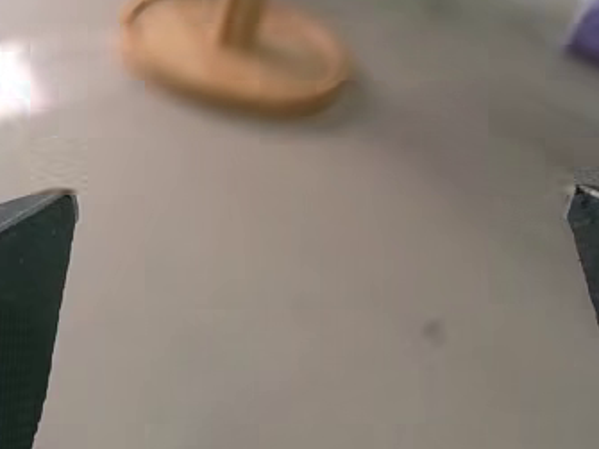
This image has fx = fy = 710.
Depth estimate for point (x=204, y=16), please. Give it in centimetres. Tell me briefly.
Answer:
Measured from the camera, point (x=204, y=16) is 36.3 centimetres away.
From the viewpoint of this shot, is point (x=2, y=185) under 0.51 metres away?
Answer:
yes
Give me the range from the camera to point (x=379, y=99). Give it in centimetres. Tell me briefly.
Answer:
In this image, the depth of point (x=379, y=99) is roughly 37.0 centimetres.
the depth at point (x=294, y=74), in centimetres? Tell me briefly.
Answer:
Along the camera's viewing axis, point (x=294, y=74) is 34.2 centimetres out.
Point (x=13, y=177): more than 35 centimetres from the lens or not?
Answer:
no
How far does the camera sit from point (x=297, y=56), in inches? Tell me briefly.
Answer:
Along the camera's viewing axis, point (x=297, y=56) is 14.1 inches out.
